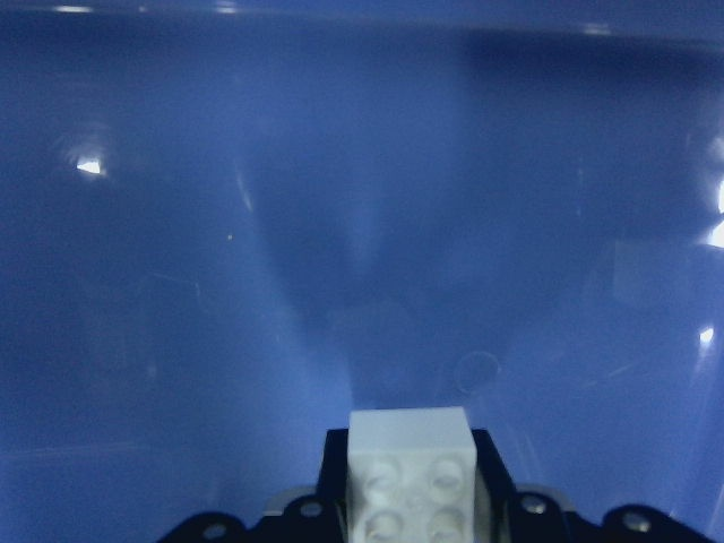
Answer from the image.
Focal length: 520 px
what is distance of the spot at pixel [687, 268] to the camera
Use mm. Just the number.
178
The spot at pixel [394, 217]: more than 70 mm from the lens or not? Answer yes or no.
yes
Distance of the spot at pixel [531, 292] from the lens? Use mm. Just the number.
173
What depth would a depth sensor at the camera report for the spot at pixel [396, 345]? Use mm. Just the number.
173
